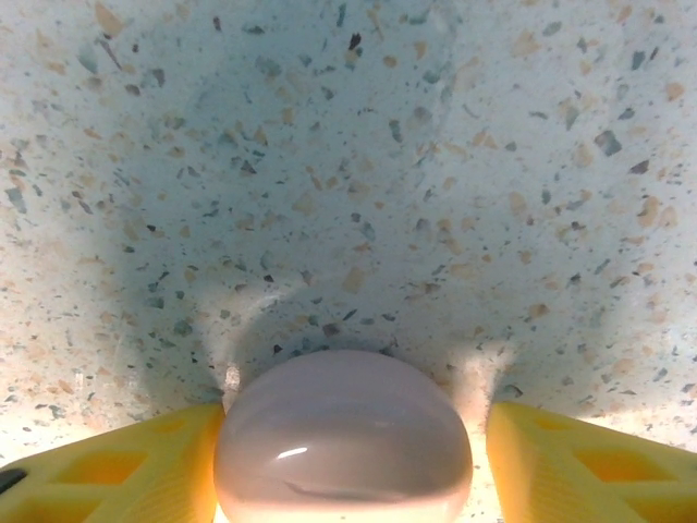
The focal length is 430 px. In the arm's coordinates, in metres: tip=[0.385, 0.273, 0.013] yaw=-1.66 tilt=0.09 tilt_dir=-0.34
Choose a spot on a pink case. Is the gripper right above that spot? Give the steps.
Pink case: at (343, 437)
Spot straight below the gripper: (356, 424)
Error right in the image ≈ -0.002 m
Error up in the image ≈ 0.012 m (measured parallel to the ground, though from here the point appears below the landing spot)
Image right, in the arm's axes = (cos(yaw), sin(yaw)) = (cos(-1.66), sin(-1.66)) = (-0.089, -0.996)
Image up, in the arm's axes = (-sin(yaw), cos(yaw)) = (0.996, -0.089)
Move = error right × image right + error up × image up = -0.002 × (-0.089, -0.996) + 0.012 × (0.996, -0.089) = (0.012, 0.001) m
Goal = tip + move = (0.385, 0.273) + (0.012, 0.001) = (0.397, 0.274) m
Length of the move = √(0.012² + 0.001²) = 0.012 m
Lined up (within 0.02 m)? 0.012 < 0.02, so yes
